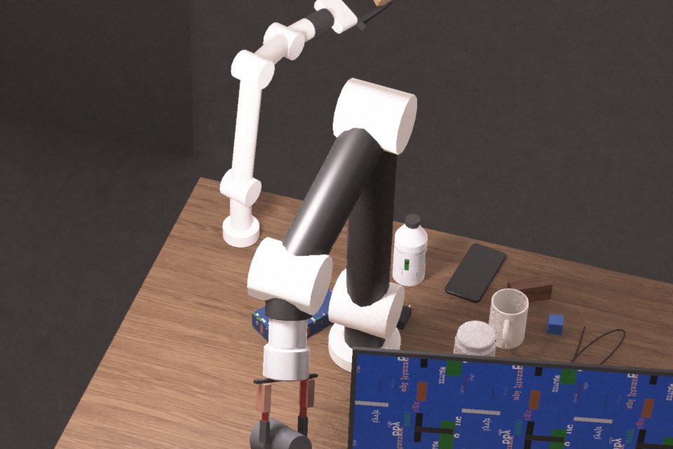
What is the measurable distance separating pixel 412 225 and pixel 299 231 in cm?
55.2

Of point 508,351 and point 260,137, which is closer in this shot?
point 508,351

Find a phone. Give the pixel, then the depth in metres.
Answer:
[475,273], 3.914 metres

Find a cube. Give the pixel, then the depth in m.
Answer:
(555,324), 3.786 m

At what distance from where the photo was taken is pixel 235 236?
393.8cm

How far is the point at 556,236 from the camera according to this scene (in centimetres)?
506.9

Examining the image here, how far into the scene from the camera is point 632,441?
3.248 metres

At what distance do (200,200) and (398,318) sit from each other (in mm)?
593

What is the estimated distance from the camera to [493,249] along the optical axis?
396.7cm

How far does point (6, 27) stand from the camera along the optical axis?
5143mm

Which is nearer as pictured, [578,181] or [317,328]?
[317,328]

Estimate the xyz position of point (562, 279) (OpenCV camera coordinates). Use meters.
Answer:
(0.464, 0.113, 3.919)

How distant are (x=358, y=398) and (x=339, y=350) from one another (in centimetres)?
48.9

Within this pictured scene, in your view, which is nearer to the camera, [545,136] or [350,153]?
[350,153]

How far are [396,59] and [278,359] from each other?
2.422 metres

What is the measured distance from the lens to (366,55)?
5.609m

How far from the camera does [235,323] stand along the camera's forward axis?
380.3 centimetres

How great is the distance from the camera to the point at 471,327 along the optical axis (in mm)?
3632

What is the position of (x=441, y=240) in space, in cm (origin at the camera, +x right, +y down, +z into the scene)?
(21.9, 3.4, 399.3)
